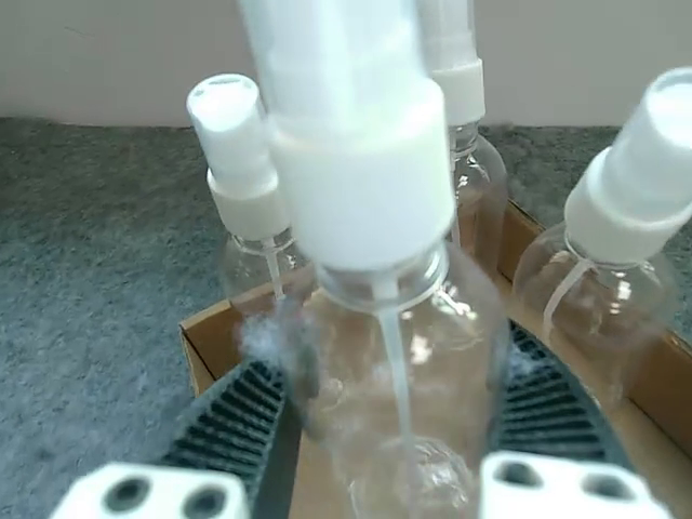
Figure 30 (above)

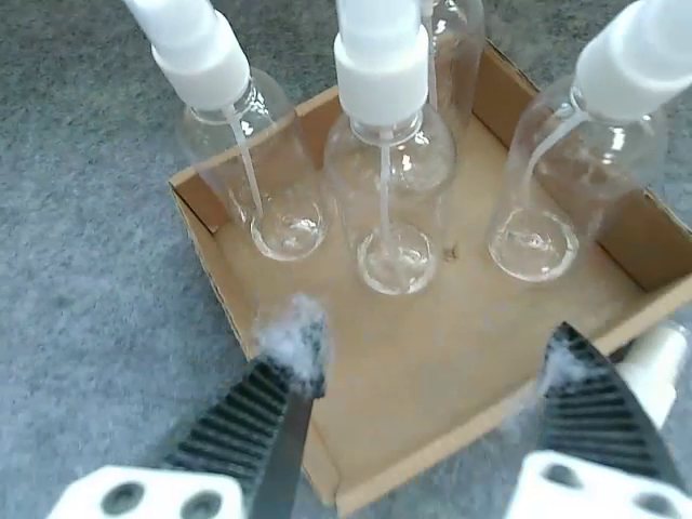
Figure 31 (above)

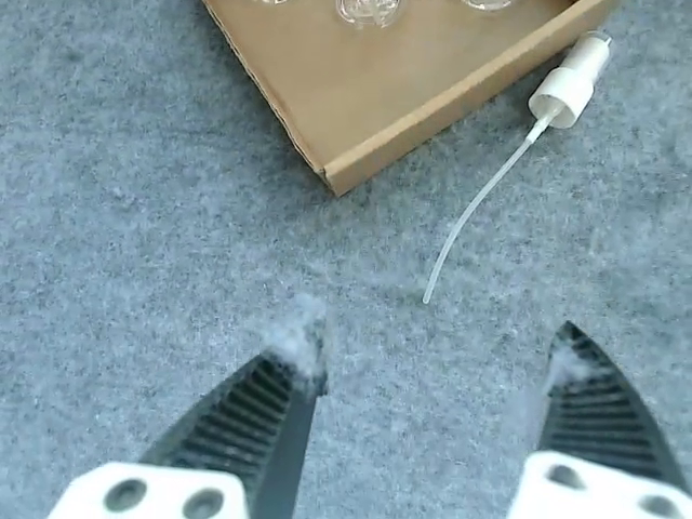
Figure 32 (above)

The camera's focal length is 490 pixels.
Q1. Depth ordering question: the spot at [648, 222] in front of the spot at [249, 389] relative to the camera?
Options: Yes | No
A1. No

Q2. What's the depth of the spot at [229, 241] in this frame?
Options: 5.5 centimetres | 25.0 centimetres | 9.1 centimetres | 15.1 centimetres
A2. 25.0 centimetres

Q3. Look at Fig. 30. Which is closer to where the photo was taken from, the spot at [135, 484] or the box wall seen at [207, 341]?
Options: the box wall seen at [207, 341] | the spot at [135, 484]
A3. the spot at [135, 484]

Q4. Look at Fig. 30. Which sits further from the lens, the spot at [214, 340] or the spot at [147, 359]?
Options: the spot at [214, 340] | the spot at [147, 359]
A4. the spot at [147, 359]

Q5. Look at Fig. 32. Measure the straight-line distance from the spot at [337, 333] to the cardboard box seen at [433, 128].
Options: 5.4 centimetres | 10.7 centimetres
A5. 10.7 centimetres

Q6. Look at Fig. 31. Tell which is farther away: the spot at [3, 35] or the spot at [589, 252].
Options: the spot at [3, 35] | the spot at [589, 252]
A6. the spot at [3, 35]

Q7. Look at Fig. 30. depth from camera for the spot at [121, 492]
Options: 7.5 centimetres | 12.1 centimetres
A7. 7.5 centimetres

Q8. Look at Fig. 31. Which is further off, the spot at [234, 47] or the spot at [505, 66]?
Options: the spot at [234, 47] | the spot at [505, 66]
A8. the spot at [505, 66]

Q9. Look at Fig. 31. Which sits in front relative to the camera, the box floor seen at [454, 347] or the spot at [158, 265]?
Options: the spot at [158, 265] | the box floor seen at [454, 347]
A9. the box floor seen at [454, 347]

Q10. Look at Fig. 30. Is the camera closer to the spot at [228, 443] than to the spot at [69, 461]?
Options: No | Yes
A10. Yes

